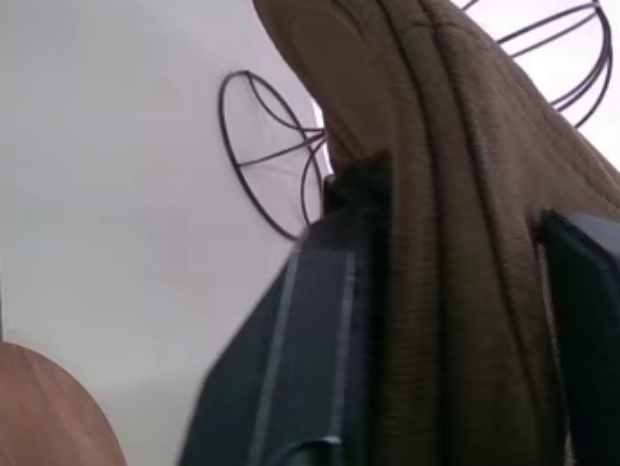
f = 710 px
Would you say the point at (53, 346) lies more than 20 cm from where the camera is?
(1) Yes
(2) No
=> 1
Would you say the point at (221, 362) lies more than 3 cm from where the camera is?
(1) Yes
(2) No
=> 1
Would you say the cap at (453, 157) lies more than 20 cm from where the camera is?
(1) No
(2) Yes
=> 1
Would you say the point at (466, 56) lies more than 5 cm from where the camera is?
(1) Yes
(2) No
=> 1
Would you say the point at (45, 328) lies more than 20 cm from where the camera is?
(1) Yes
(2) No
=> 1
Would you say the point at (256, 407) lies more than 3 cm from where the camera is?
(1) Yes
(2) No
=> 1
